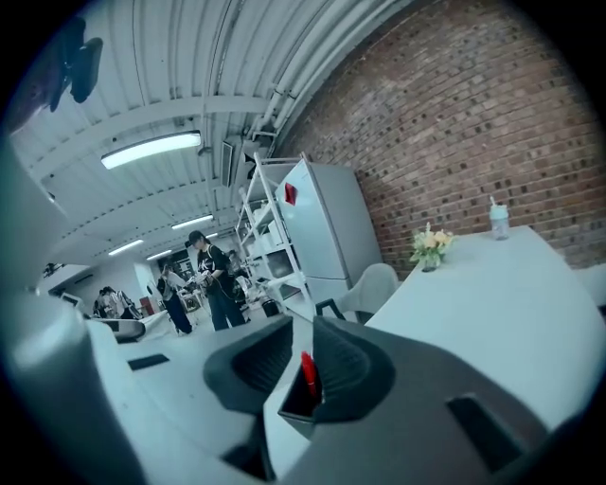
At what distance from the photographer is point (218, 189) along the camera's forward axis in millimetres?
3280

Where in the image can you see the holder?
(294, 404)

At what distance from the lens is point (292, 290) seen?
246.8 cm

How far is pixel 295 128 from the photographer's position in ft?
5.423

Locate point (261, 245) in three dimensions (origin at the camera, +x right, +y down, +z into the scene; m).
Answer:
(-0.641, 0.025, 2.162)

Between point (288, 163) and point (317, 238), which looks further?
point (288, 163)

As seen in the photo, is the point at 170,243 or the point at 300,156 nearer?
the point at 300,156

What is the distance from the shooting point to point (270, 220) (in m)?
2.045

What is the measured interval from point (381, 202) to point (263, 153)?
205.8 cm

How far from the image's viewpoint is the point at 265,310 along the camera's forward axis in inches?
82.55

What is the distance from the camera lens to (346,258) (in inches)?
36.97

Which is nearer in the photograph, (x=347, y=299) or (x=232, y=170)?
(x=347, y=299)

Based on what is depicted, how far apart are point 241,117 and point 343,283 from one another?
2.493 meters

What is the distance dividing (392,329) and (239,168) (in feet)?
9.624

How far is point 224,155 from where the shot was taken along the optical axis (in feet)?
6.280

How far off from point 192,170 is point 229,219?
7.153ft

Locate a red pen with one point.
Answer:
(308, 374)

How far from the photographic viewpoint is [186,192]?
2463mm

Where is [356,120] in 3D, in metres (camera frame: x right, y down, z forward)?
(0.483, -1.121, 1.011)
